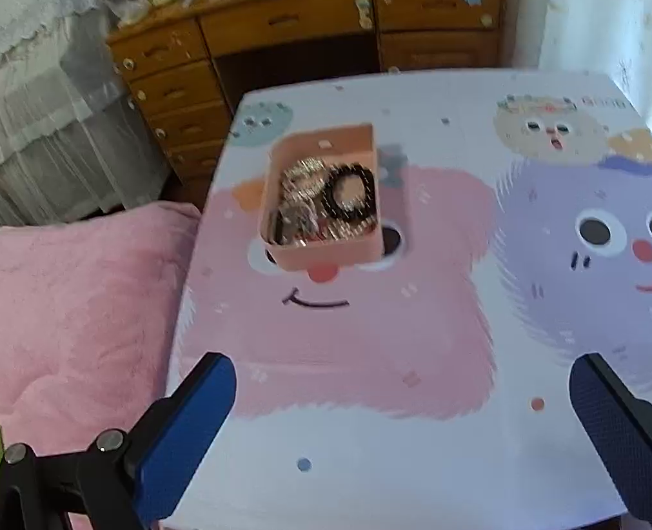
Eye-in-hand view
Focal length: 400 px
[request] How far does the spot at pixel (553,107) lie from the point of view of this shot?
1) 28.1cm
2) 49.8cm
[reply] 2) 49.8cm
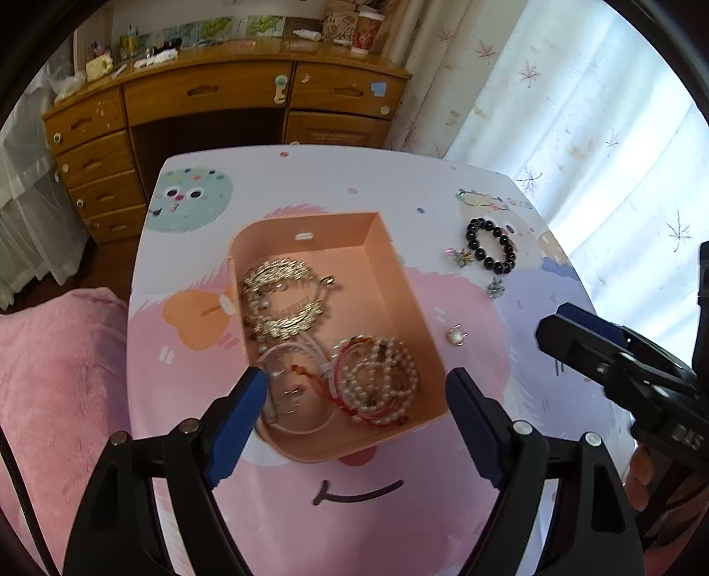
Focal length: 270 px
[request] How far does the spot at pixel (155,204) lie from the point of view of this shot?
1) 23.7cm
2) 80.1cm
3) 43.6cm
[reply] 1) 23.7cm
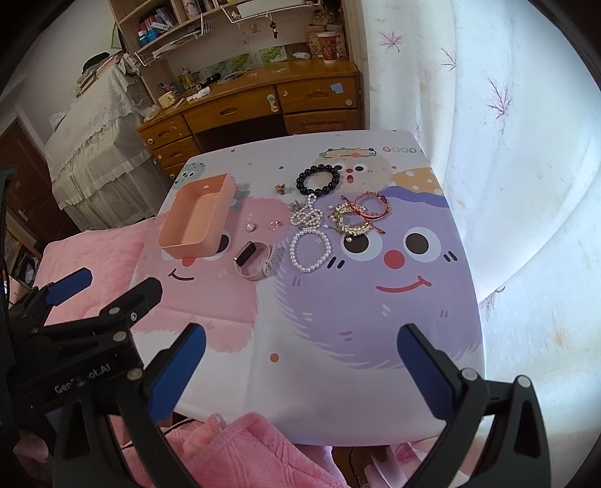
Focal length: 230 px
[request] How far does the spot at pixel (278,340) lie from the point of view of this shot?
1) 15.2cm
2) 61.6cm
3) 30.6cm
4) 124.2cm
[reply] 3) 30.6cm
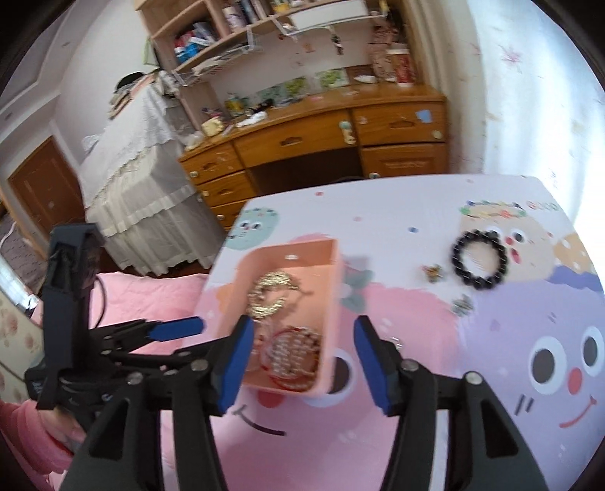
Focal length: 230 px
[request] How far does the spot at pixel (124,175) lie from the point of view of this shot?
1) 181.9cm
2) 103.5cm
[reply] 2) 103.5cm
